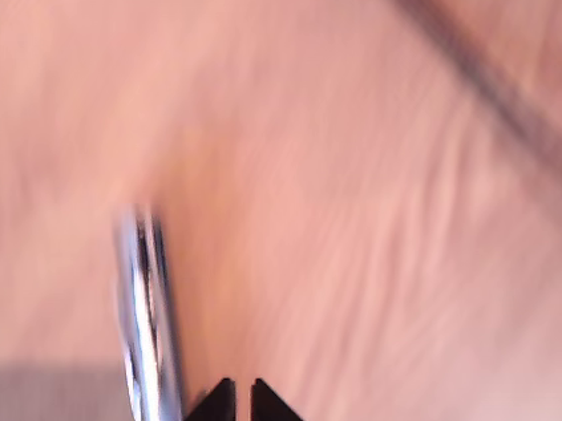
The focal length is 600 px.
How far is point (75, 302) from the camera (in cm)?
19.9
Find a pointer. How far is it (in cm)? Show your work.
Pixel: (148, 334)
Edge pixels: (122, 332), (176, 326)
Span in the image = √((176 − 122)² + (332 − 326)²) = 54 px
True span ≈ 1.9 cm
Depth = focal length × true span ÷ span in the image = 600 × 1.9 ÷ 54 = 21.1 cm
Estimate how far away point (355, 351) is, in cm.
23.4
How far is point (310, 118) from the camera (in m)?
0.21
